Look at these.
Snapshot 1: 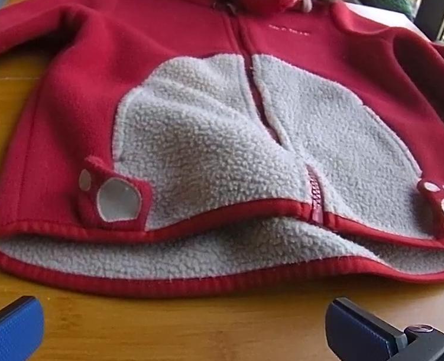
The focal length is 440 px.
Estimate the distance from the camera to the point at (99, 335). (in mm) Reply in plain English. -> Looking through the camera, the point at (99, 335) is about 208 millimeters away.
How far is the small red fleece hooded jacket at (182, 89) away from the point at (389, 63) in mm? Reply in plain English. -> A string stretched from the small red fleece hooded jacket at (182, 89) to the point at (389, 63) would measure 220 millimeters.
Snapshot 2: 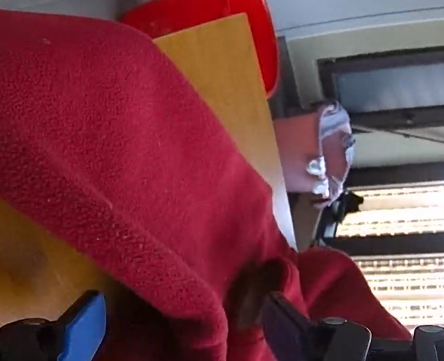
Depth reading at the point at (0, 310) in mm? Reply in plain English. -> Seen from the camera, the point at (0, 310) lies at a depth of 138 millimeters.
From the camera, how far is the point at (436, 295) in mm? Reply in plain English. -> The point at (436, 295) has a depth from the camera of 1623 millimeters.
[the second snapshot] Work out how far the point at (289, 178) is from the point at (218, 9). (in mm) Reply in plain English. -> The estimated distance from the point at (218, 9) to the point at (289, 178) is 1170 millimeters.
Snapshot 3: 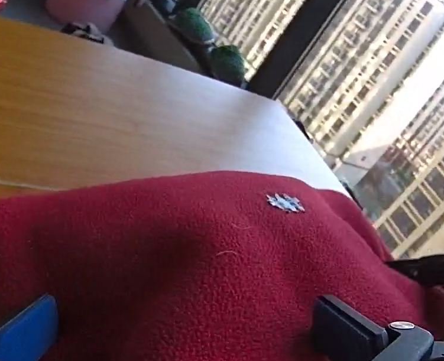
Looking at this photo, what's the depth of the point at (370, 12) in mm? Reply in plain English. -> The point at (370, 12) lies at roughly 1319 millimeters from the camera.
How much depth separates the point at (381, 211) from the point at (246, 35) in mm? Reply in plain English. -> Along the optical axis, the point at (246, 35) lies beyond the point at (381, 211) by 464 millimeters.
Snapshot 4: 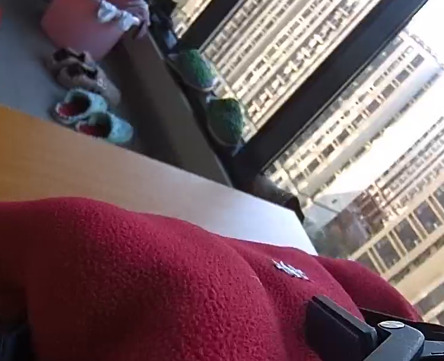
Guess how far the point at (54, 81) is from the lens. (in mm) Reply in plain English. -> The point at (54, 81) lies at roughly 1560 millimeters from the camera.
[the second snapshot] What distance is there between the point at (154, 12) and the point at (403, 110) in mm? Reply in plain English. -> Measured in 3D, the distance from the point at (154, 12) to the point at (403, 110) is 1762 millimeters.
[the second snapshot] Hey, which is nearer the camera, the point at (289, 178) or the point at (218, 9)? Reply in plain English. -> Comparing how far the point at (289, 178) and the point at (218, 9) are from the camera, the nearer is the point at (218, 9).
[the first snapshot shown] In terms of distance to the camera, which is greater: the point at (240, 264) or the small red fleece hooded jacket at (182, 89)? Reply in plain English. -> Of the two, the point at (240, 264) and the small red fleece hooded jacket at (182, 89), the farther is the small red fleece hooded jacket at (182, 89).
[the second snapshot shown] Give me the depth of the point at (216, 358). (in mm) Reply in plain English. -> The point at (216, 358) is at a depth of 196 millimeters.
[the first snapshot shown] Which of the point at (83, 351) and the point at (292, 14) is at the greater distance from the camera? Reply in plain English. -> Between the point at (83, 351) and the point at (292, 14), the more distant from the lens is the point at (292, 14).
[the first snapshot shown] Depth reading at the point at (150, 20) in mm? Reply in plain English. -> The camera sees the point at (150, 20) at a depth of 441 millimeters.
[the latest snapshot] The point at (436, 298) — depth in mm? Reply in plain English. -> Relative to the camera, the point at (436, 298) sits at a depth of 1071 millimeters.
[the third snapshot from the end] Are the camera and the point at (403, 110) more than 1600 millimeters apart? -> yes
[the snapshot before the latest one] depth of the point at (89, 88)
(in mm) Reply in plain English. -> The point at (89, 88) sits 428 millimeters from the camera.
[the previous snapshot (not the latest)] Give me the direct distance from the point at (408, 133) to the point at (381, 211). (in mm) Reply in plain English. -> The distance of the point at (408, 133) from the point at (381, 211) is about 248 millimeters.
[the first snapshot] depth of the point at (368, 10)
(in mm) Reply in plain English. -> The distance from the camera to the point at (368, 10) is 632 millimeters.
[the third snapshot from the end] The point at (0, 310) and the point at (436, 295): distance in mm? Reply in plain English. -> The distance separating the point at (0, 310) and the point at (436, 295) is roughly 1819 millimeters.
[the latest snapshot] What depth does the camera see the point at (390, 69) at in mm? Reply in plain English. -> The range from the camera to the point at (390, 69) is 1282 millimeters.
